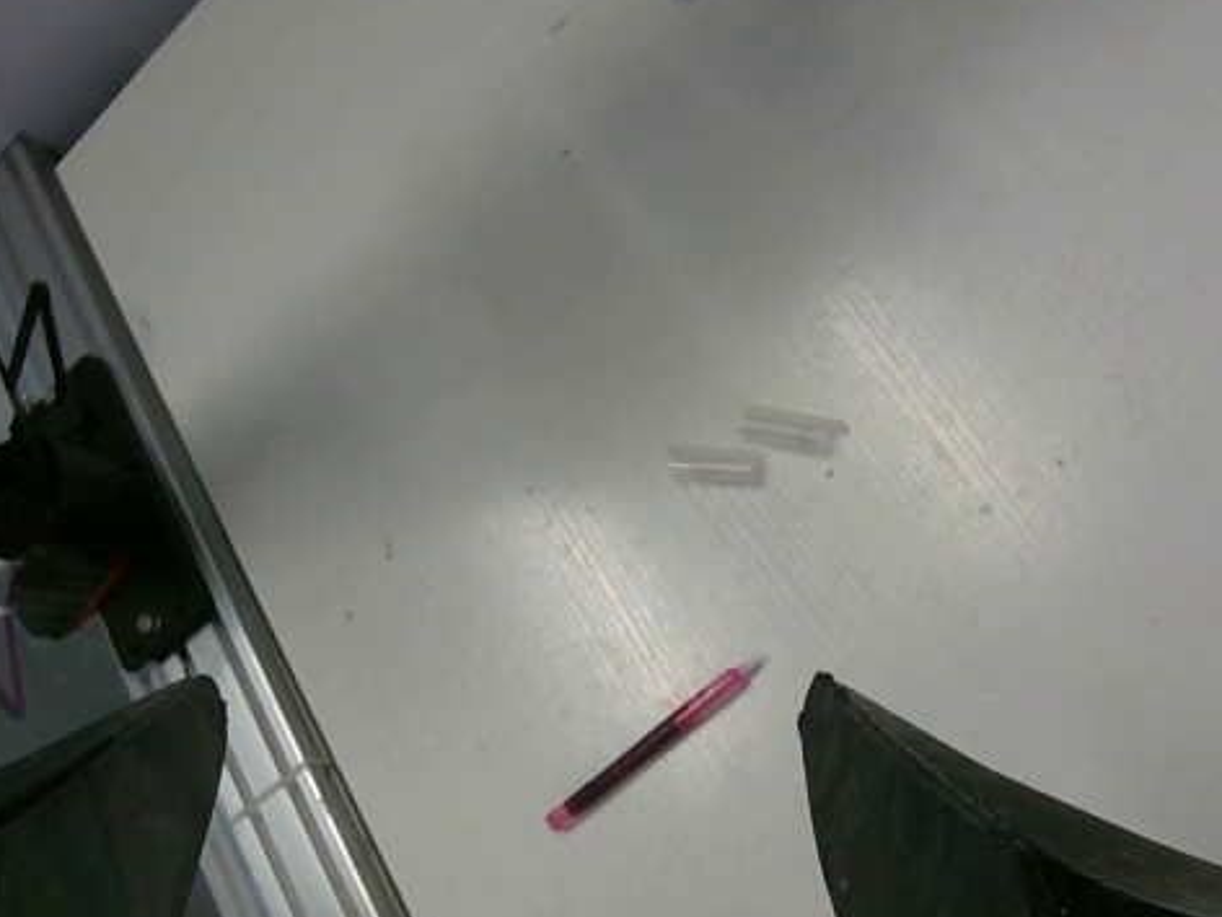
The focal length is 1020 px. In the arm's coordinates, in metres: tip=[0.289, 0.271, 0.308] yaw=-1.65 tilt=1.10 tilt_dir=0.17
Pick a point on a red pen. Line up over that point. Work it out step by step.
Red pen: pixel (726, 687)
Where the gripper would land: (854, 732)
Error right in the picture ~ -0.053 m
Error up in the picture ~ 0.019 m
Picture right, in the arm's axes = (cos(yaw), sin(yaw)) = (cos(-1.65), sin(-1.65)) = (-0.079, -0.997)
Picture up, in the arm's axes = (-sin(yaw), cos(yaw)) = (0.997, -0.079)
Move = error right * picture right + error up * picture up = -0.053 * (-0.079, -0.997) + 0.019 * (0.997, -0.079) = (0.023, 0.051) m
New position = tip + move = (0.289, 0.271) + (0.023, 0.051) = (0.312, 0.322) m
Distance to move = sqrt(0.023**2 + 0.051**2) = 0.056 m
Lined up before the move (within 0.02 m)? 0.056 >= 0.02, so no
